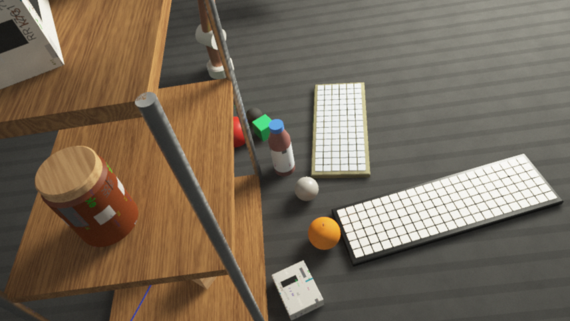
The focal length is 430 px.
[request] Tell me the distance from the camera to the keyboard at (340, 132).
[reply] Approx. 102.6 centimetres
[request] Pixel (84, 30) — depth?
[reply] Approx. 37.6 centimetres
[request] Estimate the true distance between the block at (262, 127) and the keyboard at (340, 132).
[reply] Approx. 18.7 centimetres
